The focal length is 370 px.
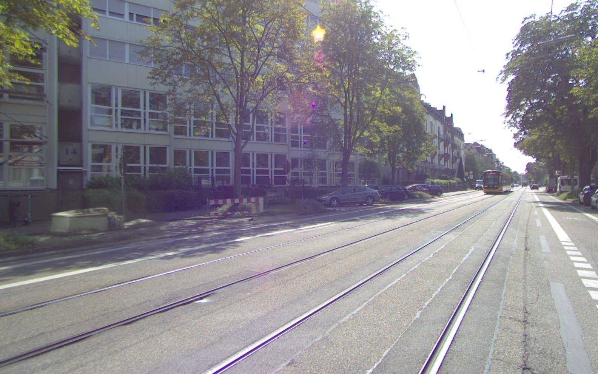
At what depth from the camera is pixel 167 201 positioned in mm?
19936

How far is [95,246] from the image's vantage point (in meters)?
8.52

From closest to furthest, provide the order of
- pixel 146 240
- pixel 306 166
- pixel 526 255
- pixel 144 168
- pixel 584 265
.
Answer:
pixel 584 265 < pixel 526 255 < pixel 146 240 < pixel 144 168 < pixel 306 166

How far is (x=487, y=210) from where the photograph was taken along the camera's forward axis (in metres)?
18.9

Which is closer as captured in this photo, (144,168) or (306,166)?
(144,168)

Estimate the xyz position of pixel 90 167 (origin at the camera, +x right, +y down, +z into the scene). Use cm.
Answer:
(-1636, -150, 2893)

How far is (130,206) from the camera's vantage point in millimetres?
11027

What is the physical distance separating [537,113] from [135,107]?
3638 cm

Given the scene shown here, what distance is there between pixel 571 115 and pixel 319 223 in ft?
83.8

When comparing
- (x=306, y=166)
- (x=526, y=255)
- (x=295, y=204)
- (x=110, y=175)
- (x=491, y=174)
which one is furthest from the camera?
(x=491, y=174)

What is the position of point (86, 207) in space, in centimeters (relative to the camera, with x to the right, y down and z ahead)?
(-598, 55, 1041)

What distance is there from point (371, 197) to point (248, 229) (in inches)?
667

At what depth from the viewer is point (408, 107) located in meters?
38.2

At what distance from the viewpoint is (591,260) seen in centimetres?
696

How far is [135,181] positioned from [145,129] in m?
5.04

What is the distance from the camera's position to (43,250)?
8.24 m

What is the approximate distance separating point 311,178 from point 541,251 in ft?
93.6

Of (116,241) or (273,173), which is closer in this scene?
(116,241)

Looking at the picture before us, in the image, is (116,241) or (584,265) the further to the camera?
(116,241)

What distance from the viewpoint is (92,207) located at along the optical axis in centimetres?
1050

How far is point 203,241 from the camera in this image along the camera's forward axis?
9129 millimetres

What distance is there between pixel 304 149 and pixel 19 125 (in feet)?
84.2

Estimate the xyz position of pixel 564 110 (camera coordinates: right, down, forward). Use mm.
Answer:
(20040, -5535, 28132)
